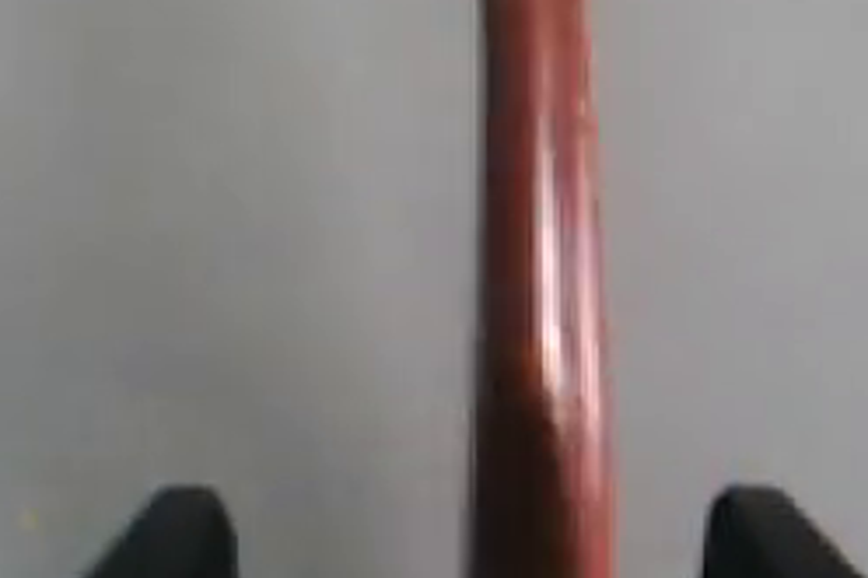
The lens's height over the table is 141 millimetres.
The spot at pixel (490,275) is 0 millimetres above the table.
